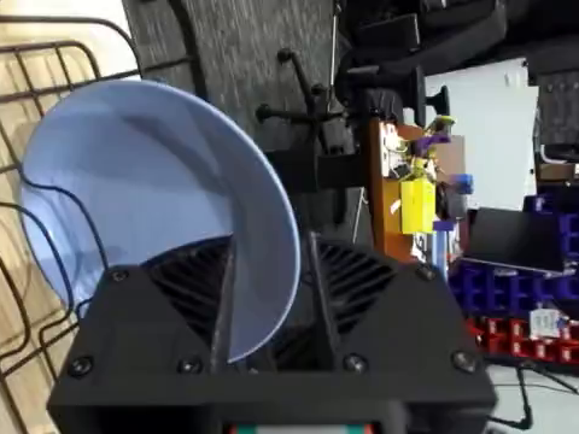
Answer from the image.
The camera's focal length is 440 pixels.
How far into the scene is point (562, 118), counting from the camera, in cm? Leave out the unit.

321.9

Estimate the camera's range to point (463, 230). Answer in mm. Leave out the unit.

2386

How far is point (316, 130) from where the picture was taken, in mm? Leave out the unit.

2514

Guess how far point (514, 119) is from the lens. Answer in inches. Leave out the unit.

128.3

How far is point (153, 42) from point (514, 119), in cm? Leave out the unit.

268.9

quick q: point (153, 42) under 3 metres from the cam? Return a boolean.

True

